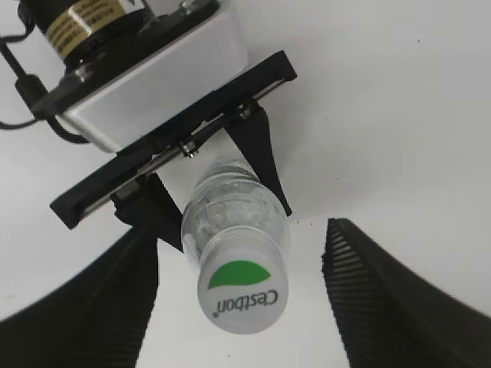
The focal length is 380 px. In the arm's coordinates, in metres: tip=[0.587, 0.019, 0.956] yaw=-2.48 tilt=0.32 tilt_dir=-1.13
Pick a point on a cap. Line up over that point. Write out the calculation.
Cap: at (242, 297)
Spot straight below the gripper: (239, 234)
Offset right in the image ≈ 0.000 m
Offset up in the image ≈ -0.020 m
Image right, in the arm's axes = (cos(yaw), sin(yaw)) = (cos(-2.48), sin(-2.48)) = (-0.789, -0.614)
Image up, in the arm's axes = (-sin(yaw), cos(yaw)) = (0.614, -0.789)
Move = offset right · image right + offset up · image up = 0.000 · (-0.789, -0.614) + (-0.020) · (0.614, -0.789) = (-0.012, 0.016) m
New position = tip + move = (0.587, 0.019) + (-0.012, 0.016) = (0.575, 0.035) m
Length of the move = √((-0.012)² + 0.016²) = 0.02000 m
Already lined up (within 0.02 m)? 0.02000 ≥ 0.02, so no
